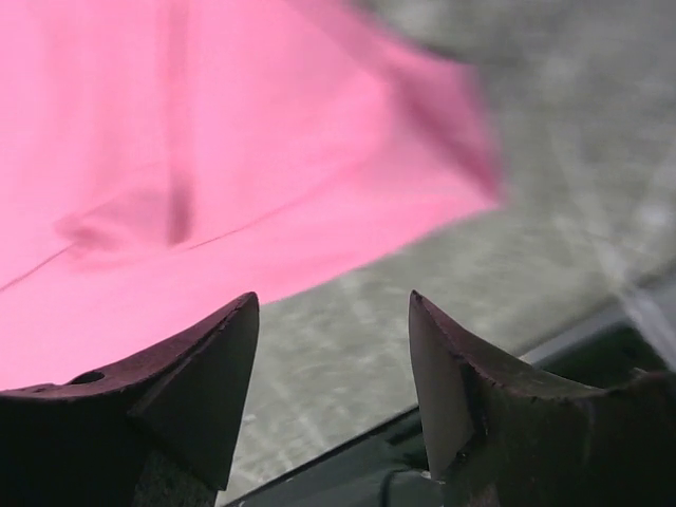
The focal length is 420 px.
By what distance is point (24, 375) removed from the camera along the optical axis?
344mm

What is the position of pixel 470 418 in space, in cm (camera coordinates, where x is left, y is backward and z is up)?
(-2.2, -7.2, -2.9)

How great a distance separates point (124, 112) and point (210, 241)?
8.3 centimetres

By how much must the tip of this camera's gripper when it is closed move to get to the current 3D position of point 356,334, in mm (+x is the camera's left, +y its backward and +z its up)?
(-12, -130, -37)

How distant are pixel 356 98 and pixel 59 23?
143 millimetres

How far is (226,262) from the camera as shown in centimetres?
25.7

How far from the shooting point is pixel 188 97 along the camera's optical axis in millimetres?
205

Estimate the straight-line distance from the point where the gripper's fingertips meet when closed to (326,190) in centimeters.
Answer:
9.1

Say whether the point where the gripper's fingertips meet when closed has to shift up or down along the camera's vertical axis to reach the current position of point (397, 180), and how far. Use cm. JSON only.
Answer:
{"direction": "up", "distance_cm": 5.6}

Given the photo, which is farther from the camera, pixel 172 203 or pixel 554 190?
pixel 172 203

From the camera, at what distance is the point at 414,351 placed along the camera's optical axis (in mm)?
132

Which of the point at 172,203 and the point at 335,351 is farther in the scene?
the point at 335,351

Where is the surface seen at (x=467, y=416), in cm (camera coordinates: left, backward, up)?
(-2.2, -7.4, -3.0)

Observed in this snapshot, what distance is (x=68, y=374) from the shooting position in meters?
0.34

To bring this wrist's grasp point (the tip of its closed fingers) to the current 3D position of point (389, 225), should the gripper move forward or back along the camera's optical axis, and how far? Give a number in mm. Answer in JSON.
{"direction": "forward", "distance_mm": 83}

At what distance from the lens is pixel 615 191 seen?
0.21m

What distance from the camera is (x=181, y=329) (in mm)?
294

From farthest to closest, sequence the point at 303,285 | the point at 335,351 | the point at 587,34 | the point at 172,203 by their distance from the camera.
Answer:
1. the point at 335,351
2. the point at 303,285
3. the point at 172,203
4. the point at 587,34

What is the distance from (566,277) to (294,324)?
17.1 cm

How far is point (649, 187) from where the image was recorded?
20.5cm

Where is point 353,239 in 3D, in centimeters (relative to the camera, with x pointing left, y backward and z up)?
(-0.4, -23.9, 0.7)

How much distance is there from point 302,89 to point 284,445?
11.67 inches

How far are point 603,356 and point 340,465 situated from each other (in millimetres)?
234

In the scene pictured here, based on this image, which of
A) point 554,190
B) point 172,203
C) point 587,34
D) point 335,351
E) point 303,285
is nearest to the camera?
point 587,34

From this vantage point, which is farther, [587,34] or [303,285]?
[303,285]

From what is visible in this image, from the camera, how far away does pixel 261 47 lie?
7.43 inches

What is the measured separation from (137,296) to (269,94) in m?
0.17
